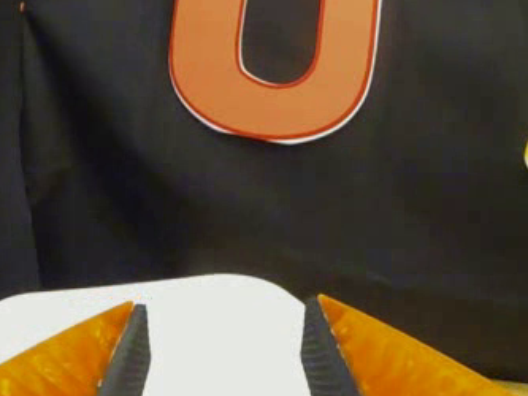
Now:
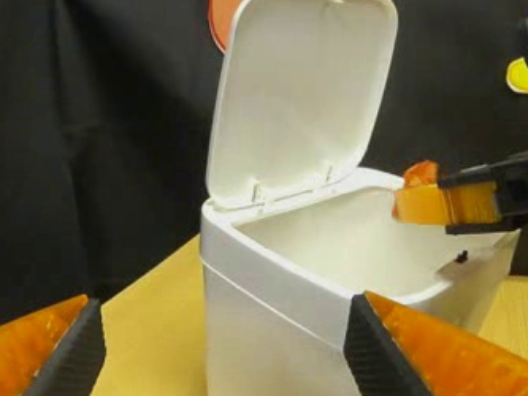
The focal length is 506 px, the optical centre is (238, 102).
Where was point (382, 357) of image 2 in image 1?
on the gripper
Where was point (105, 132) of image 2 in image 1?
[71, 176]
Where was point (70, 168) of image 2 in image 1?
[37, 210]
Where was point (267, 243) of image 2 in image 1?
hidden
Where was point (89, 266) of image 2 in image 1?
hidden
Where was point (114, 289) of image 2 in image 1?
hidden
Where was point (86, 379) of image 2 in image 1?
on the gripper
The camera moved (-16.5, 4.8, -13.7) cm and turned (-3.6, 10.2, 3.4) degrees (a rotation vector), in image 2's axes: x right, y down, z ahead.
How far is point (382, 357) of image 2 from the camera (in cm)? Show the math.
Same point in image 1: it moves with the camera, so can't triangulate
Estimated depth ≈ 10.9 cm
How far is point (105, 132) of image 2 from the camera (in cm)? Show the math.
Same point in image 1: (71, 176)
Lens distortion: too large to triangulate
Estimated depth ≈ 87.0 cm
